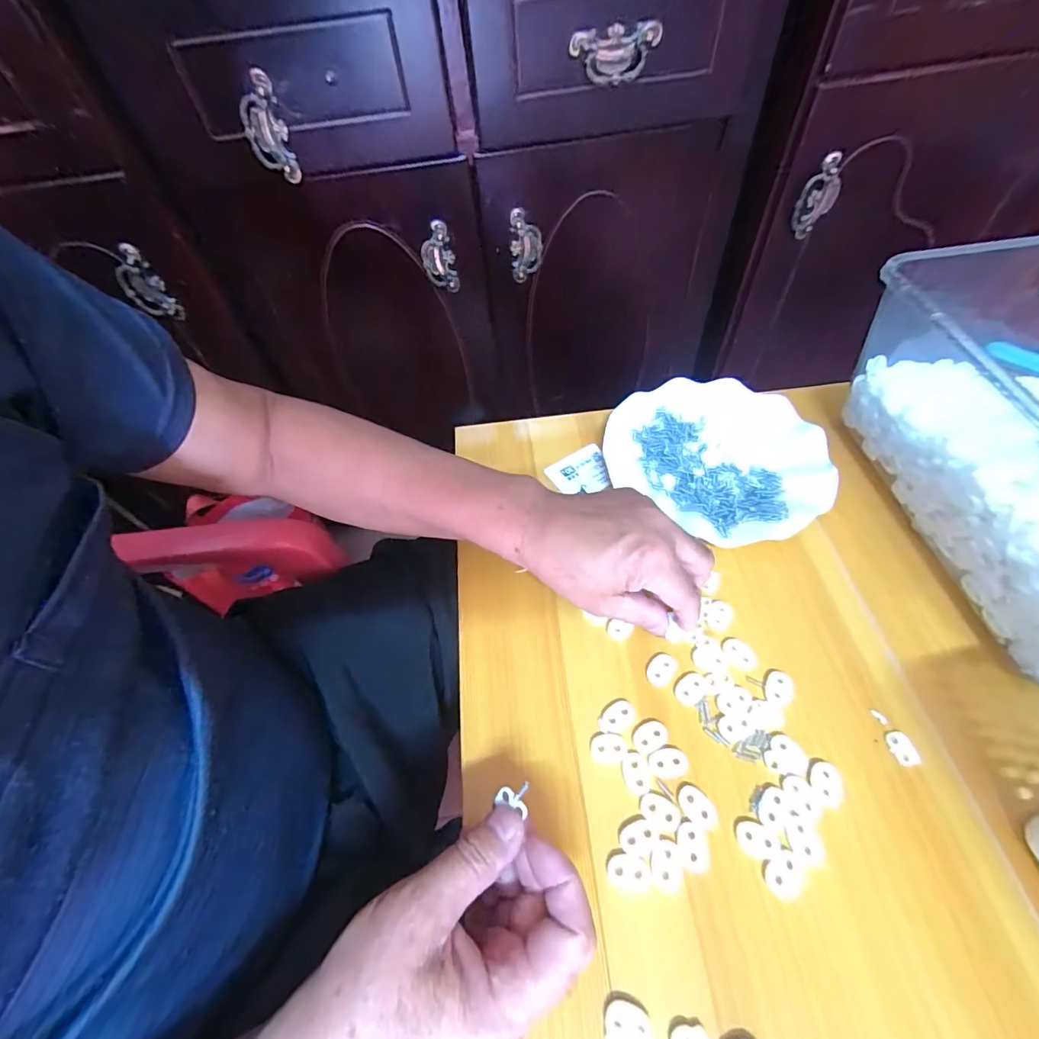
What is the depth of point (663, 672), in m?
0.33
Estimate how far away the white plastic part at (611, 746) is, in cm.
30.6
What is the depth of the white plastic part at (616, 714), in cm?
31.5
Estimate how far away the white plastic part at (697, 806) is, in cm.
28.3
